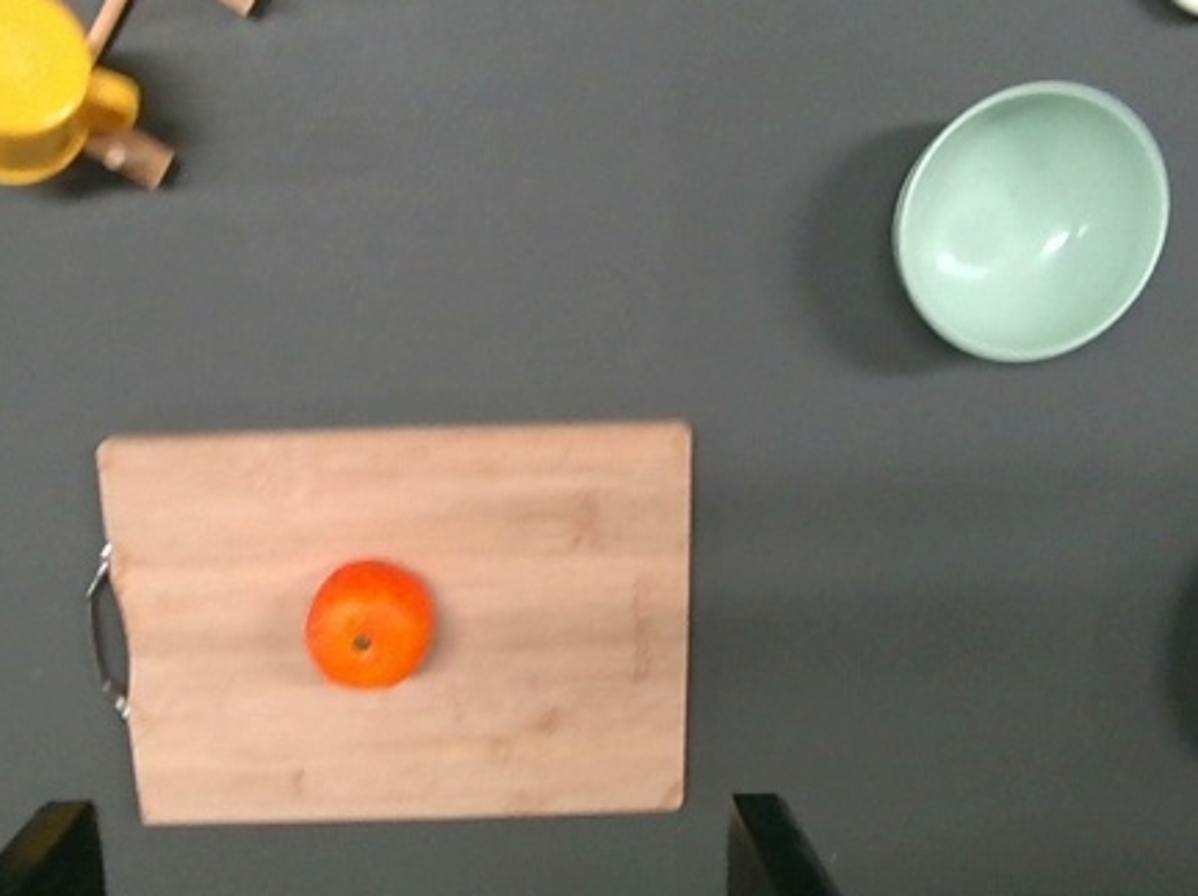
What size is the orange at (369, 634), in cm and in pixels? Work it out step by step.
True size ≈ 6.9 cm
Endpoints: (369, 560), (369, 687)
Size in pixels = 687 - 560 = 127 px
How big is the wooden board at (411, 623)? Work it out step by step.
True size ≈ 32.6 cm
Endpoints: (125, 632), (686, 615)
Size in pixels = √((686 - 125)² + (632 - 615)²) = 561 px
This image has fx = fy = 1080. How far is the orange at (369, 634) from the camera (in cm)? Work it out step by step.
Depth = focal length · true size / size in pixels = 1080 · 6.9 / 127 = 58.7 cm
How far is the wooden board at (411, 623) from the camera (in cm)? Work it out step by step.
Depth = focal length · true size / size in pixels = 1080 · 32.6 / 561 = 62.8 cm
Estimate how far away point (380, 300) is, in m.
0.590
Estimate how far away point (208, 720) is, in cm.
63.8
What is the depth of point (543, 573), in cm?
61.4
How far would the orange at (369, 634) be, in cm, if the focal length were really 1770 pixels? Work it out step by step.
Depth = focal length · true size / size in pixels = 1770 · 6.9 / 127 = 96.2 cm
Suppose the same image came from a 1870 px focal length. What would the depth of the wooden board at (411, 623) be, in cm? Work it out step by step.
Depth = focal length · true size / size in pixels = 1870 · 32.6 / 561 = 108.7 cm
